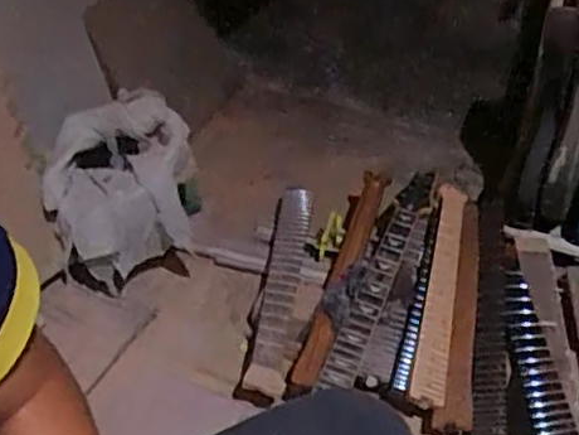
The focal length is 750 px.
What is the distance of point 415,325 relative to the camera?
1.246 meters

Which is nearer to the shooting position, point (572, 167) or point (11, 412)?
point (11, 412)

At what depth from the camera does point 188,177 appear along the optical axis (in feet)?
4.475

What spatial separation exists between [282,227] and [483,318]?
0.460 m

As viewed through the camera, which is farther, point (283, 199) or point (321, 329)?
point (283, 199)

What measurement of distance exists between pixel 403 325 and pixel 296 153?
2.064 ft

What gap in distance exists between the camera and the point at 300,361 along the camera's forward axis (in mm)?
1207

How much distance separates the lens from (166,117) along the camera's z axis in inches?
53.80

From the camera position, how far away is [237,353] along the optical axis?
1.328 metres

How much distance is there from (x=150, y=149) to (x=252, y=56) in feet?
2.001

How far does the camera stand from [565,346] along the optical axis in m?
1.227

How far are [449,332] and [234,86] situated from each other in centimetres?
100.3

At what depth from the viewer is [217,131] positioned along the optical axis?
1702 mm

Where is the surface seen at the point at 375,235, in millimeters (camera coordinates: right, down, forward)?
(163, 33, 1420)

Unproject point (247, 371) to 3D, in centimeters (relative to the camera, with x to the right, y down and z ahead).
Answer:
(-6.7, 24.6, 120.0)

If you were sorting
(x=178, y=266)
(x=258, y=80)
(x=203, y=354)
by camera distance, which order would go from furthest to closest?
(x=258, y=80) > (x=178, y=266) > (x=203, y=354)

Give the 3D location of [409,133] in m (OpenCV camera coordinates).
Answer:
(0.300, -0.211, 1.876)

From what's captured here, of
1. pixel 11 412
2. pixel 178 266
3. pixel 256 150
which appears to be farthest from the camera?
pixel 256 150

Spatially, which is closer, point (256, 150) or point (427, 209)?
point (427, 209)

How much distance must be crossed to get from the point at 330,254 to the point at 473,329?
12.61 inches

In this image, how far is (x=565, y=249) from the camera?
4.696 feet

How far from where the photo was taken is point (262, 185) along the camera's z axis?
1572 millimetres

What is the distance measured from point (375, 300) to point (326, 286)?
0.291 feet
